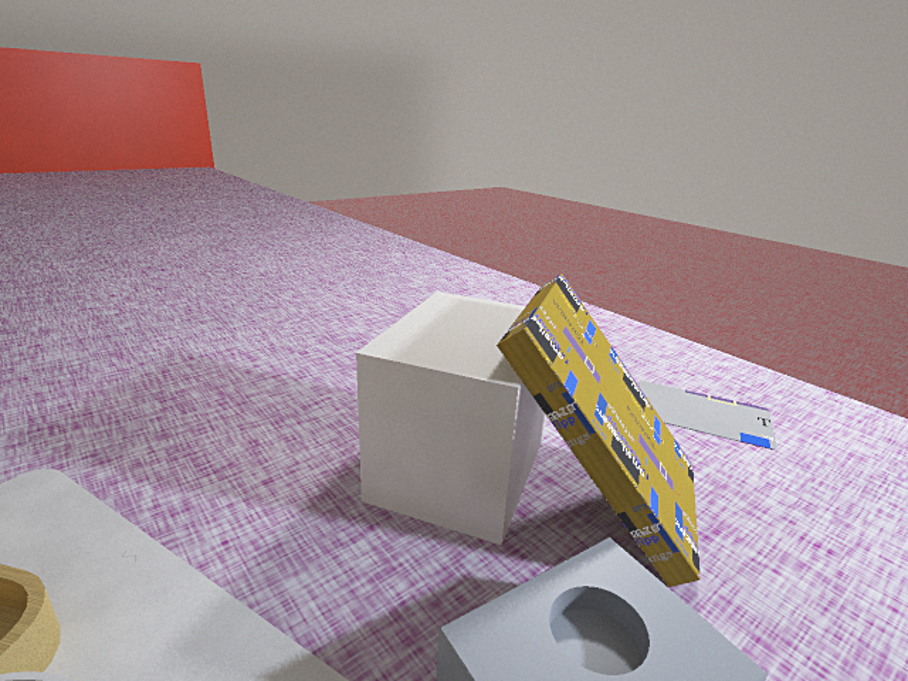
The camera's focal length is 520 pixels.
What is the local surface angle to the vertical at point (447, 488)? About 0°
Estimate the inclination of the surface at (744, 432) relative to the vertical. About 90°
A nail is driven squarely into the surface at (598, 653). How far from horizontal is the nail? About 90°
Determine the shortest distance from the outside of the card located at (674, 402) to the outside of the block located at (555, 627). About 155mm
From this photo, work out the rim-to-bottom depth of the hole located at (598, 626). About 11mm
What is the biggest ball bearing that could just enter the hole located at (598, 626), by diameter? About 31mm
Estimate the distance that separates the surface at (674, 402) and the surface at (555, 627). About 228mm
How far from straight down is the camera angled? About 66°
